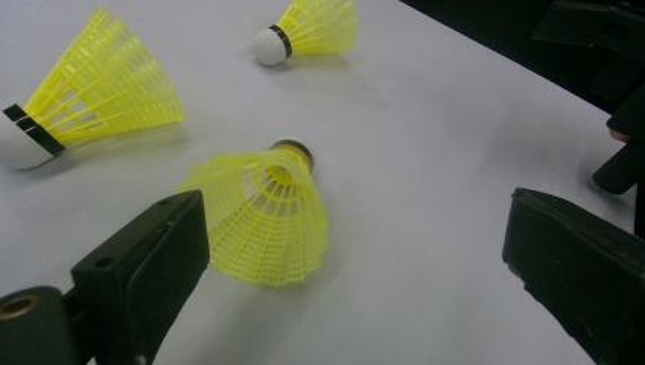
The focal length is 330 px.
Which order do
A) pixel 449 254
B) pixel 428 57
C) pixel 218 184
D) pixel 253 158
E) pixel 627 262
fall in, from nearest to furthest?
pixel 627 262 < pixel 253 158 < pixel 218 184 < pixel 449 254 < pixel 428 57

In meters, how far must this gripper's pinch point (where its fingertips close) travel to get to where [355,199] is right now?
0.085

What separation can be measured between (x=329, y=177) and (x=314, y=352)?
10.0cm

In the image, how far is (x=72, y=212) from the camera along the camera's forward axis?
5.97 inches

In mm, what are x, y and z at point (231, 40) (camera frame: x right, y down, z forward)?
(-77, -120, 278)

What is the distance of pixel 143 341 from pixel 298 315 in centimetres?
9.6

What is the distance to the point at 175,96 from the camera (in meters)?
0.171

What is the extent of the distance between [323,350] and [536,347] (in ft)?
0.368

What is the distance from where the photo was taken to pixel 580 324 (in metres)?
0.071

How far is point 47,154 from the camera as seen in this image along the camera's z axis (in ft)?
0.509

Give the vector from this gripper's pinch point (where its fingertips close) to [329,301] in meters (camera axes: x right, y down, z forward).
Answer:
(-0.006, 0.048, 0.040)

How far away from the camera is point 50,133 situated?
15.1 cm

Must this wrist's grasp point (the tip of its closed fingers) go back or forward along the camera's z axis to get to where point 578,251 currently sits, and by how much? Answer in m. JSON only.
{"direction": "back", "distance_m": 0.044}

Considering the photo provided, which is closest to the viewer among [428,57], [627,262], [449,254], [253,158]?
[627,262]

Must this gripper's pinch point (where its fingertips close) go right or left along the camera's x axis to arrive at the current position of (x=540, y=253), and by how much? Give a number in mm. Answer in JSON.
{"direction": "right", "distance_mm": 44}

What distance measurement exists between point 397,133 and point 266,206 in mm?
128

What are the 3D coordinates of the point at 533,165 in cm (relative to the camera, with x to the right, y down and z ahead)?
(17.2, -1.5, 26.9)

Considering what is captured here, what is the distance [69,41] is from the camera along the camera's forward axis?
22.6cm

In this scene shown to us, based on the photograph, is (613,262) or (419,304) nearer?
(613,262)

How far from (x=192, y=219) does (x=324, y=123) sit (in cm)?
17.0

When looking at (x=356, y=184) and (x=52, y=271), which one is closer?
(x=52, y=271)

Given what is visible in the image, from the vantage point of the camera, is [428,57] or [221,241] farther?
[428,57]

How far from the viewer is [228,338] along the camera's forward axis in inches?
5.25

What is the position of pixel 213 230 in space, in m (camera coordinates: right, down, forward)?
(-0.050, 0.022, 0.150)

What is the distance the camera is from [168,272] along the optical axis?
0.218 feet

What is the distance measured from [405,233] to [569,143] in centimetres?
22.7

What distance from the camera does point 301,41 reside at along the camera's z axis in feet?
0.856
